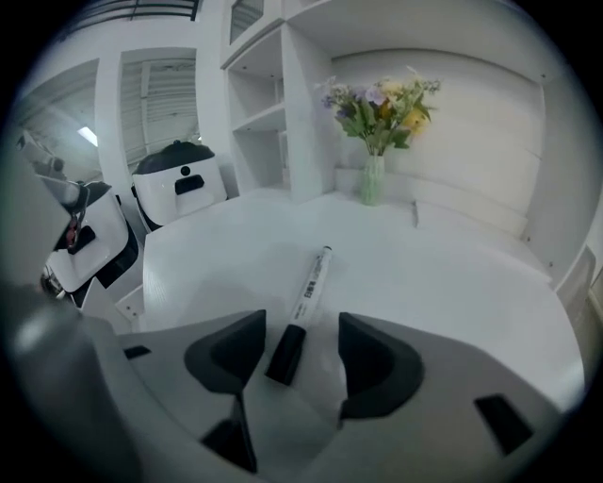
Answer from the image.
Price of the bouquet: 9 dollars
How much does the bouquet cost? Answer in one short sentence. The bouquet costs 9 dollars.
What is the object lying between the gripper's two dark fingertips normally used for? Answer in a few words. Writing or drawing
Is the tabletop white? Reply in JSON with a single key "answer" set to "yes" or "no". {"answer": "yes"}
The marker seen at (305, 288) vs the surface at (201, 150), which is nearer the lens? The marker seen at (305, 288)
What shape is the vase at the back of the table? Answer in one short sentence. The vase is tall and narrow, roughly like a cylinder.
